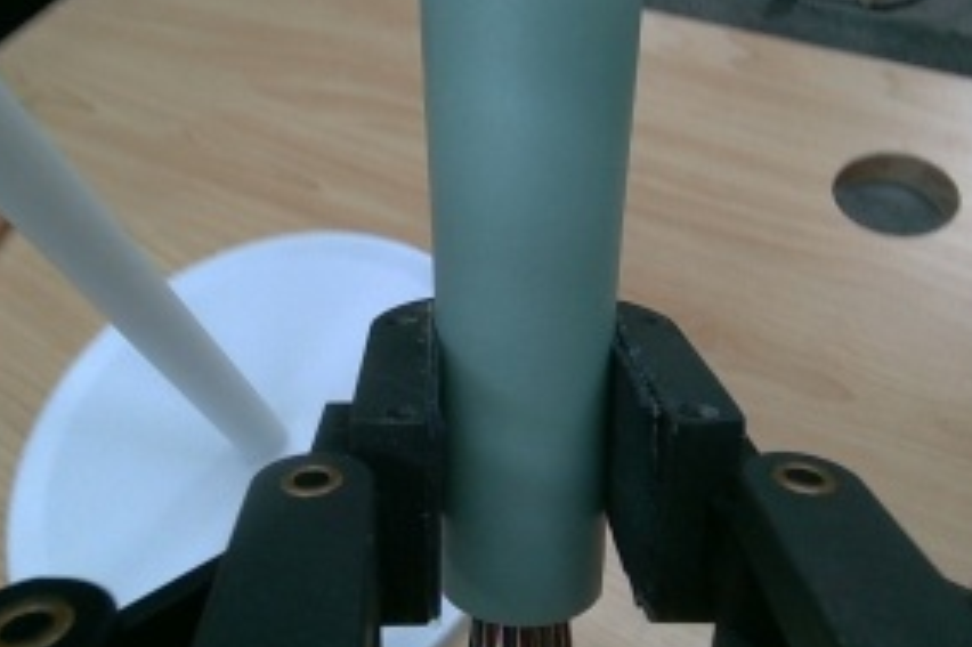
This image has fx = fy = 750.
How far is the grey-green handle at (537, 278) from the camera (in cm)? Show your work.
Physical size: about 2.1 cm
Edges: (436, 278), (617, 278)
Apparent size = 617 - 436 = 181 px
Distance = focal length * physical size / apparent size = 750 * 2.1 / 181 = 8.7 cm
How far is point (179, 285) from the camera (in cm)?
34.1
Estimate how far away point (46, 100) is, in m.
0.463
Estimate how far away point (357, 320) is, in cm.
31.4
